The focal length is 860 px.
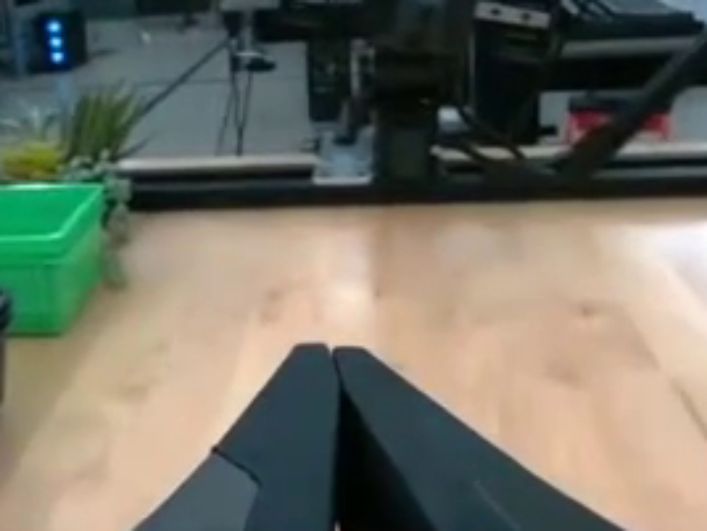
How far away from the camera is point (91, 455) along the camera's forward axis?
41.5cm

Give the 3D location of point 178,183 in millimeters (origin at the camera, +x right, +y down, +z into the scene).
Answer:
(-165, -76, 784)

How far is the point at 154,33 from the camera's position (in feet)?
15.362

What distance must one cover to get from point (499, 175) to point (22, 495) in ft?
1.653

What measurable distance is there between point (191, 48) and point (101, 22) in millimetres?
561

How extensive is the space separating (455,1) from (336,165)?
28.3cm

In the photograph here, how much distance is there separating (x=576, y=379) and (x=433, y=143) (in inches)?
13.27

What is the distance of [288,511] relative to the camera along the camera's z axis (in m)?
0.065

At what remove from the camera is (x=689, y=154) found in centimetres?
80.6

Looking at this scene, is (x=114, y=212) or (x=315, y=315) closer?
(x=315, y=315)

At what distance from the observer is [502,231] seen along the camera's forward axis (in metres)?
0.690

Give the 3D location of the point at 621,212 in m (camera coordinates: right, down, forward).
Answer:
(0.214, -0.043, 0.720)

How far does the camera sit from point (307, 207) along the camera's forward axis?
75.5 cm

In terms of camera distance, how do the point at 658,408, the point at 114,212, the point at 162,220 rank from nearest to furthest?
the point at 658,408 → the point at 114,212 → the point at 162,220

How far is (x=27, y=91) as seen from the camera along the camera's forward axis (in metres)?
4.356

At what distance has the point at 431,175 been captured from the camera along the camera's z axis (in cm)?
75.7

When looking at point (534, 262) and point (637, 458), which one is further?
point (534, 262)

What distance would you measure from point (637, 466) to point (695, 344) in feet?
0.436

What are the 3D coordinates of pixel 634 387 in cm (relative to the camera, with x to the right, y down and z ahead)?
(14.4, 6.3, 46.7)

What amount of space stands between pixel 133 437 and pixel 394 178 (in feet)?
1.298

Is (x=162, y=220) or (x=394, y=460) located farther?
(x=162, y=220)

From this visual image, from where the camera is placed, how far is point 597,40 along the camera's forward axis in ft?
3.519

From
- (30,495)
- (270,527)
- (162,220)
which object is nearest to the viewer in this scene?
(270,527)
